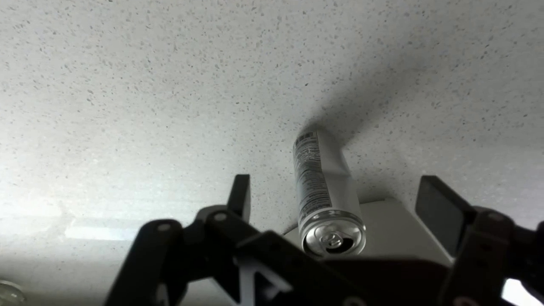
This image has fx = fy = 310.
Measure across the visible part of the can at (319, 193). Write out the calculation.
Real size ≈ 5.7 cm
Endpoints: (297, 195), (356, 190)
Size in the image = √((356 − 297)² + (195 − 190)²) = 59 px
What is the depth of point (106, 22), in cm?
31.5
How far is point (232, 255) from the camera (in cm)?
10.1
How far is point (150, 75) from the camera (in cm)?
34.3
